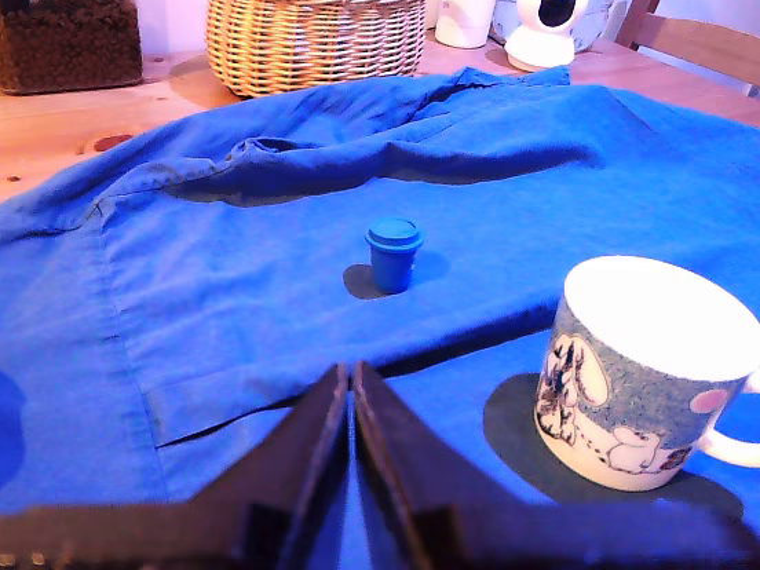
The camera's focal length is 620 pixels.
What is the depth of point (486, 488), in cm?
8.0
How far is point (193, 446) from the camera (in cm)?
29.1
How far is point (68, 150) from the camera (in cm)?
53.0
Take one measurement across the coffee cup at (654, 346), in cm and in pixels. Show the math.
True size ≈ 10.8 cm
Endpoints: (614, 488), (678, 267)
Size in the image = sqrt((678 - 614)^2 + (488 - 267)^2) = 230 px
